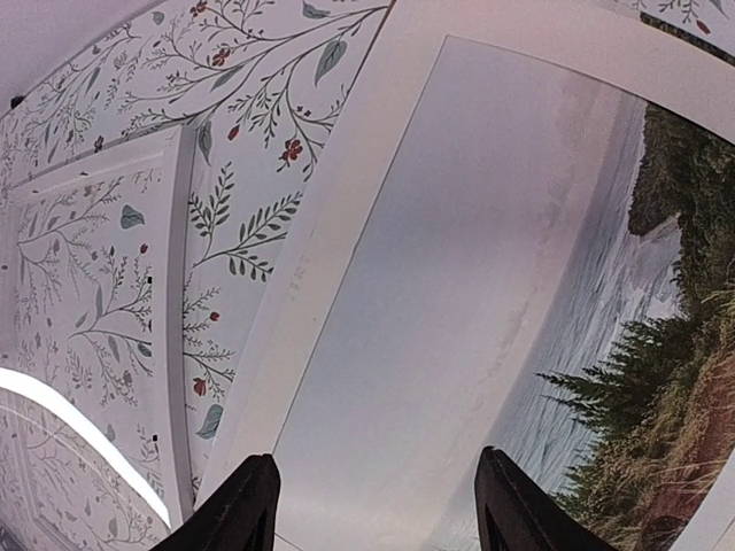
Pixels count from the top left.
Operator: Which of point [110, 68] and point [188, 102] is the camera farther from?
Robot: point [110, 68]
Operator: I'd like the distance from the camera to point [566, 462].
Robot: about 152 mm
Operator: Is it the case that point [492, 467] is closer to the camera than point [381, 373]? Write 1 for yes and 0 for no.
Robot: 1
Operator: Tell me whether point [233, 434] is closer to the camera than point [520, 401]. Write 1 for yes and 0 for no.
Robot: 0
